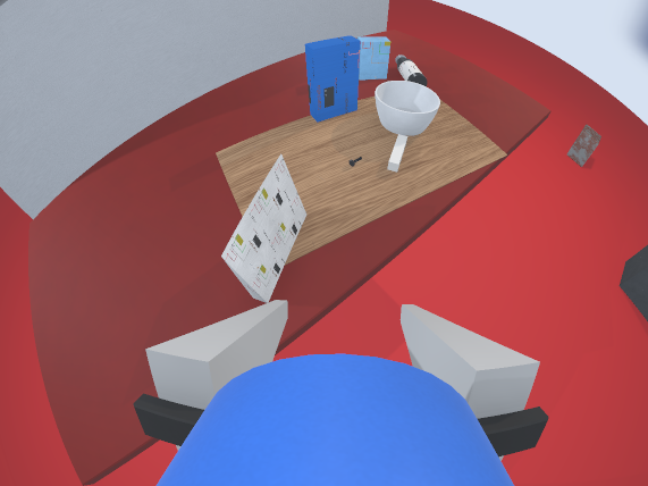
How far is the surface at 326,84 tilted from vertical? 0°
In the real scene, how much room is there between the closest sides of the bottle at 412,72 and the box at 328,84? 15.1 centimeters
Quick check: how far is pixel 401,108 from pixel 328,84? 16.8 centimeters
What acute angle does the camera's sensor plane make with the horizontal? 31°
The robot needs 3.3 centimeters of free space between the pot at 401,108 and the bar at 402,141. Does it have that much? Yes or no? No
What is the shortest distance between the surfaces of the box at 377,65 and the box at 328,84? 11.4 centimeters
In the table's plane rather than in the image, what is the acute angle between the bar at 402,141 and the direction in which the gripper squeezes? 73°
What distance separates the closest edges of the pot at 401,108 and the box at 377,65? 12.5 centimeters
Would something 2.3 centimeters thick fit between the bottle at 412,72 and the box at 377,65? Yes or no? Yes
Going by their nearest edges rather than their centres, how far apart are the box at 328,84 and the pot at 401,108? 3.5 centimeters
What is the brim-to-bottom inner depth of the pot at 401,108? 5.7 centimeters
